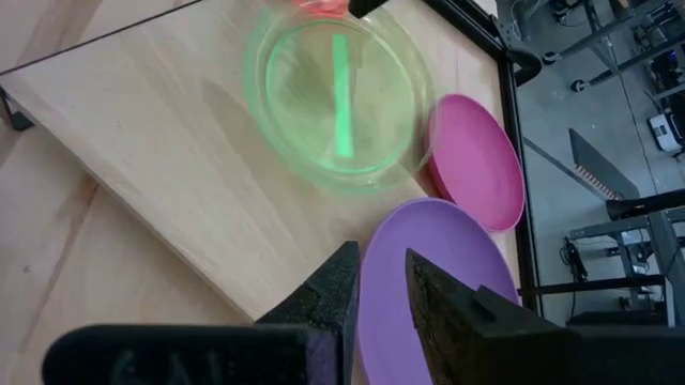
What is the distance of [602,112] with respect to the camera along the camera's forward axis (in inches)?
143.05

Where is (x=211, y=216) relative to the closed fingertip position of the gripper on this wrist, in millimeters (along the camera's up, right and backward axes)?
(4, -93, -109)

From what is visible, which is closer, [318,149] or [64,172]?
[64,172]

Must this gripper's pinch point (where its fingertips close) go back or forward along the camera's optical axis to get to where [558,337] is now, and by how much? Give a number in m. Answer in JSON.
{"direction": "back", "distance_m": 0.070}

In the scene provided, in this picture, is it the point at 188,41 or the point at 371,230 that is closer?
the point at 188,41

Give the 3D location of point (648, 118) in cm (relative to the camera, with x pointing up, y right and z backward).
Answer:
(100.3, 403.9, -458.8)

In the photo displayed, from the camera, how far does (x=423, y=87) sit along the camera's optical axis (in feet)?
1.549

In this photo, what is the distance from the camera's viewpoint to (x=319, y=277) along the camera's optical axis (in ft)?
0.262

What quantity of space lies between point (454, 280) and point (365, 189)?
0.224m

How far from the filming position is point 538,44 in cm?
311.4

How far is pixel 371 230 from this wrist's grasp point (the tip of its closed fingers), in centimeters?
18.2

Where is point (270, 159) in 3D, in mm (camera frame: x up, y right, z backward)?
(25, -54, -255)

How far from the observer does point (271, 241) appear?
0.777 feet

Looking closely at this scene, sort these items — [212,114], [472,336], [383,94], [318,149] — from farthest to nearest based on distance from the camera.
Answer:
[383,94] → [318,149] → [212,114] → [472,336]

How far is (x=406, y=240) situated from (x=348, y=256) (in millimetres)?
216

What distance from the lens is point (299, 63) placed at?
29.8 cm

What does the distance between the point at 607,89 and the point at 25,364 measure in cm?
516.6

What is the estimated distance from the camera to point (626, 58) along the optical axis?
346.2 cm

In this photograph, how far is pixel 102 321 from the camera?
20.4 cm

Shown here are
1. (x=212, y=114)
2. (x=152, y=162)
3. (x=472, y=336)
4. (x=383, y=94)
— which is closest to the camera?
(x=472, y=336)

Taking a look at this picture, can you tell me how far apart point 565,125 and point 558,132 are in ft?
0.718

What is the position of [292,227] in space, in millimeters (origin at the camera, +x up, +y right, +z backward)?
(-24, -36, -250)

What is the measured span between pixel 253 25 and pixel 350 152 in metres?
0.130

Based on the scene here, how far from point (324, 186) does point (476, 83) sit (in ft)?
1.328

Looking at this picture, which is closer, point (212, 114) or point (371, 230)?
point (212, 114)

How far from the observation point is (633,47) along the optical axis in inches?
143.50

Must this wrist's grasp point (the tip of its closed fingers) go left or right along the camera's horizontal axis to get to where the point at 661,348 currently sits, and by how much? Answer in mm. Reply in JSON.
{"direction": "right", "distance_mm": 22}
